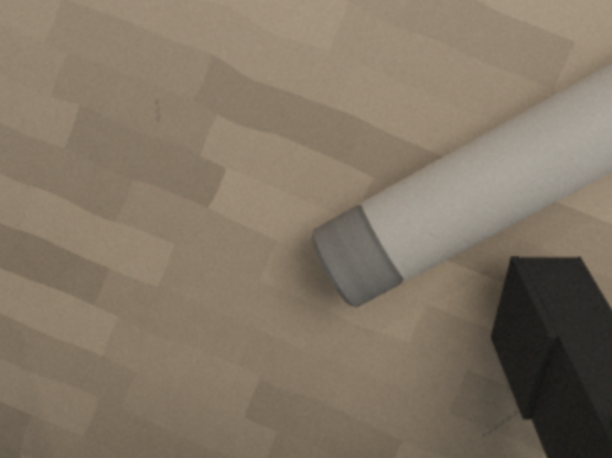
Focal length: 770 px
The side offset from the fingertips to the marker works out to six centimetres right.
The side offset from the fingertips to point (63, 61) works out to three centimetres left.
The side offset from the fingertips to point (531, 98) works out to six centimetres right.
